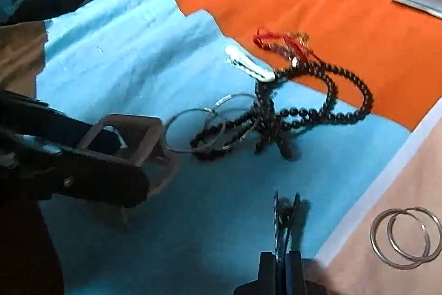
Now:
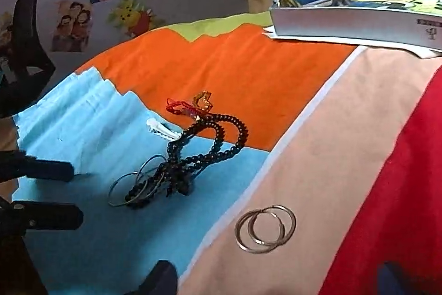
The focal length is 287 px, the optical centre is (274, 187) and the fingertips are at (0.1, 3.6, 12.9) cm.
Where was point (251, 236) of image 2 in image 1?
[391, 243]
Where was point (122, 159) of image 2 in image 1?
[188, 88]
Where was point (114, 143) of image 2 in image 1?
[176, 66]
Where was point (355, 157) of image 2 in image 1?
out of view
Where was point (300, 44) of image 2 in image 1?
[428, 18]
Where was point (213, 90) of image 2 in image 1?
[313, 35]
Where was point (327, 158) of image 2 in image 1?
out of view
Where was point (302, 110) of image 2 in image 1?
out of view
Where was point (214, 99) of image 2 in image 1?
[315, 44]
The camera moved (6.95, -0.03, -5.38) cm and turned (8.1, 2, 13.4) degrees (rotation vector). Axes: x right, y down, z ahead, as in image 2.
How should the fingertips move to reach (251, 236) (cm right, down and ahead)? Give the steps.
Match in image 1: (391, 243)
Lens distortion: significant, but it mostly cancels in the depth
With the camera's turn undone = (391, 243) rotated by (-8.1, -2, -13.4) degrees = (398, 257)
Shift in x = 398 - 251 = 147 px
Pixels from centre = 398 - 274 = 124 px
Depth = (focal length * move right - pixels from centre * move ahead) / shift = (287 * 6.95 - 124 * (-5.38)) / 147 = (1994.65 - (-667.12)) / 147 = 2661.77 / 147 = 18.1 cm
Right of the camera = (x - centre x) * depth / focal length = (251 - 274) * 18.1 / 287 = -1.5 cm
Down from the camera = (y - centre y) * depth / focal length = (236 - 187) * 18.1 / 287 = 3.1 cm
From the fingertips = (right, down, depth) - fingertips = (-1.5, 3.1, 18.1) - (0.1, 3.6, 12.9) = (-1.6, -0.5, 5.2) cm
If I closed now, would that point be between the fingertips? no
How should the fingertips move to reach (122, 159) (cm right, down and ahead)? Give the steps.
Match in image 1: (188, 88)
Lens distortion: too large to triangulate
Estimated depth ≈ 27.0 cm
Right of the camera ≈ -15.9 cm
Down from the camera ≈ -2.9 cm
From the fingertips = (right, down, depth) - fingertips = (-15.9, -2.9, 27.0) - (0.1, 3.6, 12.9) = (-16.0, -6.5, 14.1) cm
If I closed now, would that point be between the fingertips? no
